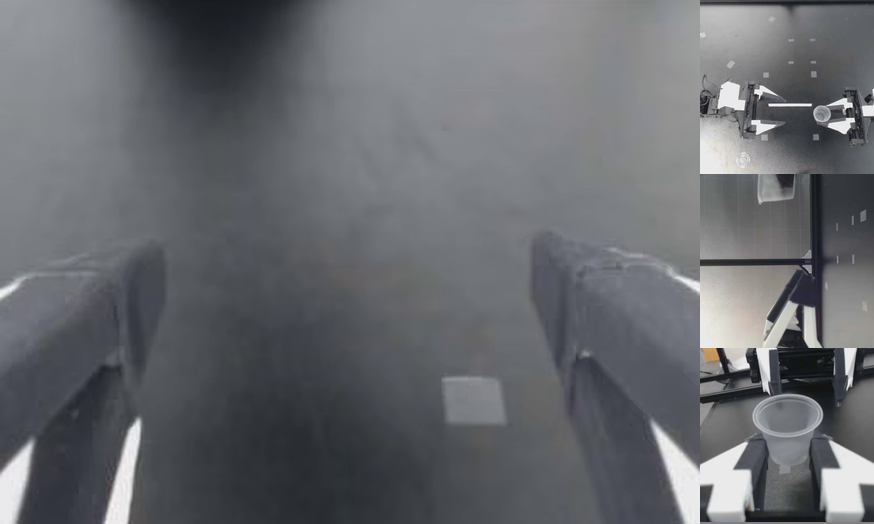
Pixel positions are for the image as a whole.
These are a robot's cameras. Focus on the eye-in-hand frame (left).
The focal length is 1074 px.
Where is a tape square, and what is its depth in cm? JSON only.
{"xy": [475, 399], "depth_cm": 33.2}
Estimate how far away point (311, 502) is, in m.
0.30
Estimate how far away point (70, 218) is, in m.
0.38
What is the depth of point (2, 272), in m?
0.35
